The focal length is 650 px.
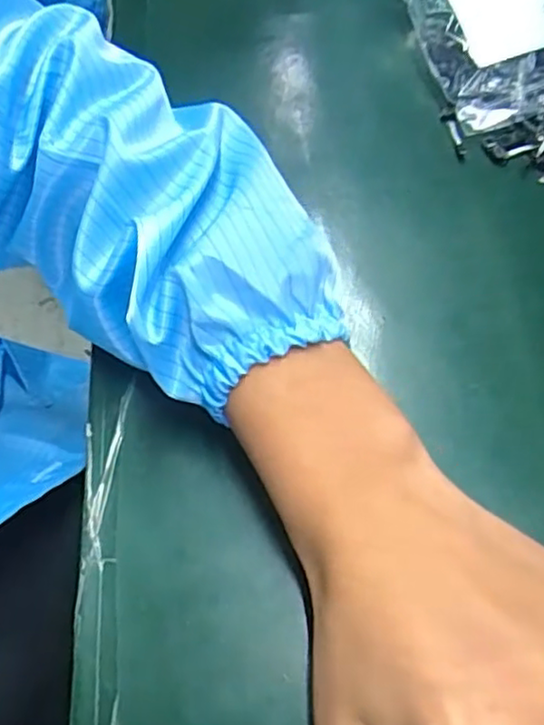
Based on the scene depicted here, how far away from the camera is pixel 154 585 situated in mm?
237

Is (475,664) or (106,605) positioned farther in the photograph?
(106,605)

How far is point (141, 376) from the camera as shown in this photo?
0.273 metres

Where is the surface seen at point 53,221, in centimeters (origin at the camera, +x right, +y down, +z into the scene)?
(-8.7, -5.6, 26.3)

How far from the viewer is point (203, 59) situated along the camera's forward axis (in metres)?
0.502

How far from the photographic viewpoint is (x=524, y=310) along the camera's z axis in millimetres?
288

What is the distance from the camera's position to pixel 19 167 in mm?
255

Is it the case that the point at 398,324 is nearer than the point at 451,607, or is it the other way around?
the point at 451,607

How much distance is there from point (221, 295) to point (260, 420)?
4.6 cm

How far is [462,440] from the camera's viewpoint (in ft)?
0.844

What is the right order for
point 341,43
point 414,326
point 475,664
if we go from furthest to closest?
point 341,43, point 414,326, point 475,664

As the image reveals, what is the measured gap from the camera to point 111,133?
239 millimetres

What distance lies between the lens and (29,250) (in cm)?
27.6

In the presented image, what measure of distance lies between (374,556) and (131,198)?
15.2cm

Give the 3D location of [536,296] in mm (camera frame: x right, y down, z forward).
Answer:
(118, -29, 291)

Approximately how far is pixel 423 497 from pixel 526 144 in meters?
0.214

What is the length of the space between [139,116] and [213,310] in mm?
87

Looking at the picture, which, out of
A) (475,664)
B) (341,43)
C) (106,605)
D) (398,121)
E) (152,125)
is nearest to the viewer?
(475,664)

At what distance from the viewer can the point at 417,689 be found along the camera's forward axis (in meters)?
0.169

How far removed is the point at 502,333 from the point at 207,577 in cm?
16.1

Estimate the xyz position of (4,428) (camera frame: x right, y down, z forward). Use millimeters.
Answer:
(-161, 40, 392)

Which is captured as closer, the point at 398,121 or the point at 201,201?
the point at 201,201

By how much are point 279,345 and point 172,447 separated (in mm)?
69
